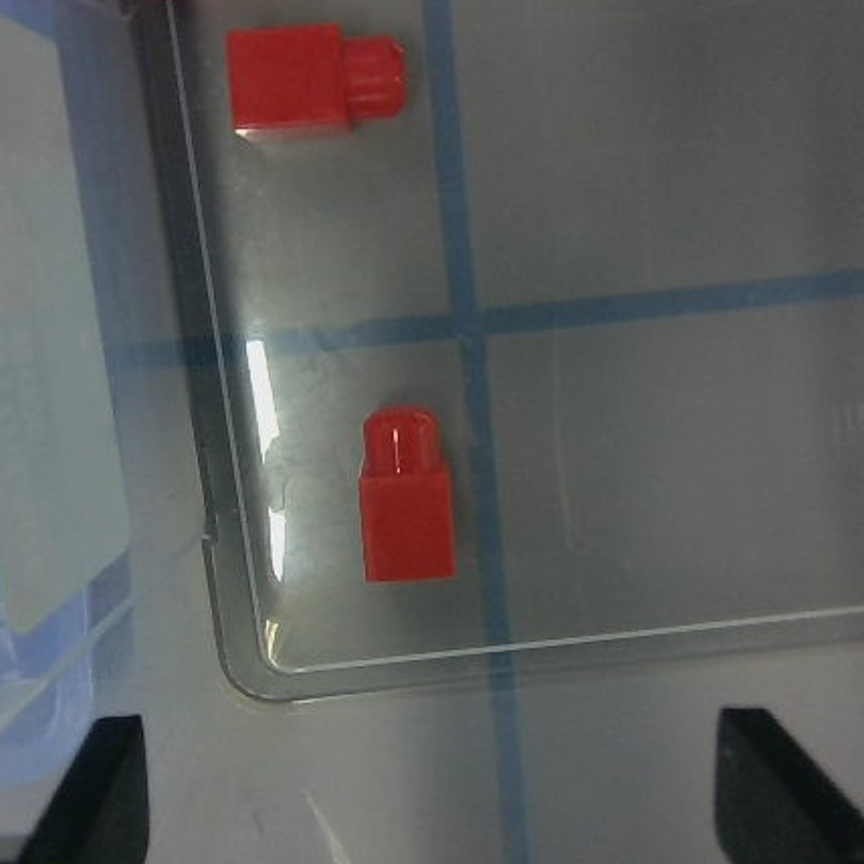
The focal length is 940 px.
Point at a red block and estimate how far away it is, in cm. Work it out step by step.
Pixel: (408, 523)
Edges: (401, 408), (409, 579)
Size in the image = √((409 - 401)² + (579 - 408)²) = 171 px
Actual size ≈ 5.9 cm
Distance = focal length · actual size / size in the image = 940 · 5.9 / 171 = 32.4 cm
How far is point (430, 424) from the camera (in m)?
0.33
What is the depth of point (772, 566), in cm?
35.2
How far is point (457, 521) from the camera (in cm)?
35.4
